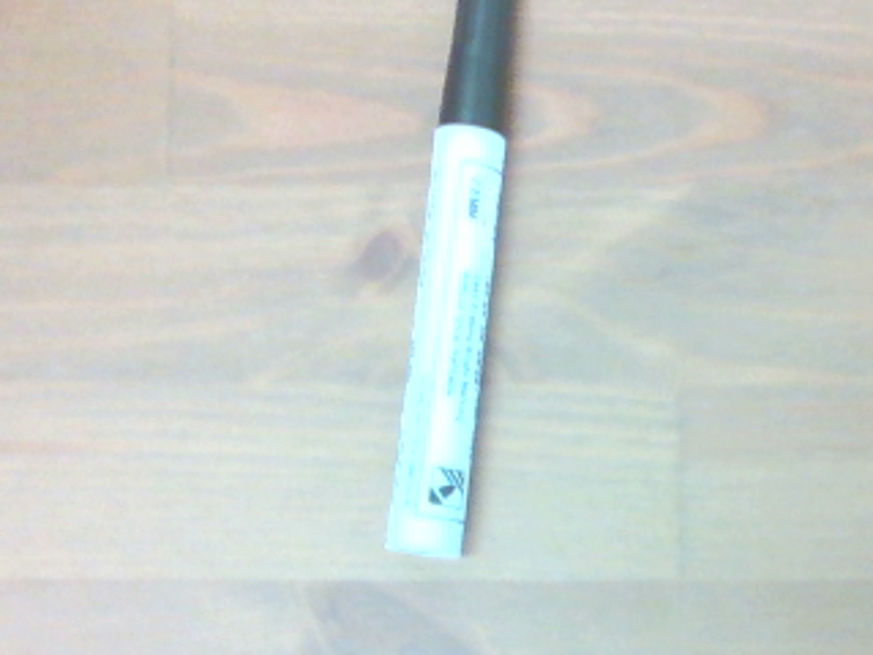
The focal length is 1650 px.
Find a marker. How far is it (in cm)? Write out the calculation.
Location: (432, 478)
Opposite edges: (424, 250), (492, 257)
Size in pixels = √((492 - 424)² + (257 - 250)²) = 68 px
Physical size ≈ 1.5 cm
Depth = focal length × physical size / size in pixels = 1650 × 1.5 / 68 = 36.4 cm
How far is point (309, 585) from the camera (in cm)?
37.6
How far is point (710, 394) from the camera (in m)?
0.376
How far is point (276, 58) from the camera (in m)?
0.379
